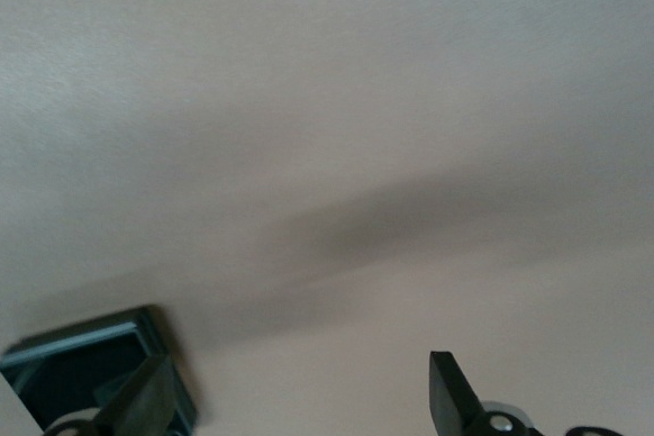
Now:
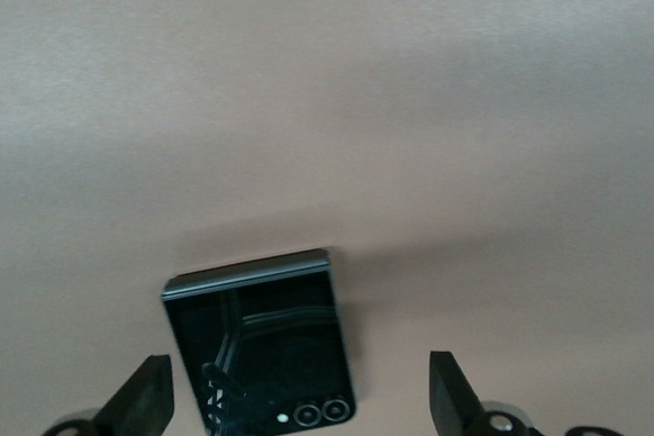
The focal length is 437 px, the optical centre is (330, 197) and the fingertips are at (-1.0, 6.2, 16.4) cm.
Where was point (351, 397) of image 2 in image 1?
[183, 426]
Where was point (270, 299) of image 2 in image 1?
[92, 360]
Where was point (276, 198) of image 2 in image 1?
[91, 270]
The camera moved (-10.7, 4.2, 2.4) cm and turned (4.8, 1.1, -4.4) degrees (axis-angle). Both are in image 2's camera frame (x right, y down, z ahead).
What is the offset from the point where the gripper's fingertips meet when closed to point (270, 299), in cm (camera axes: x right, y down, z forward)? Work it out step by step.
Same point in image 1: (92, 360)
Lens distortion: small
Corrected for the turn = (92, 360) rotated by (-4.8, -1.1, 4.4) degrees = (59, 385)
Shift in x = 59 − 270 = -211 px
Pixels from centre = 59 − 330 = -271 px
Depth = (focal length × move right − pixels from centre × move ahead) / shift = (437 × (-10.7) − (-271) × 2.4) / (-211) = (-4675.9 − (-650.4)) / (-211) = -4025.5 / (-211) = 19.1 cm
Right of the camera = (x − centre x) × depth / focal length = (270 − 330) × 19.1 / 437 = -2.6 cm
Down from the camera = (y − centre y) × depth / focal length = (299 − 197) × 19.1 / 437 = 4.5 cm
Offset = (right, down, depth) − fingertips = (-2.6, 4.5, 19.1) − (-1.0, 6.2, 16.4) = (-1.6, -1.7, 2.7) cm
Would closing now pinch that exact spot? no
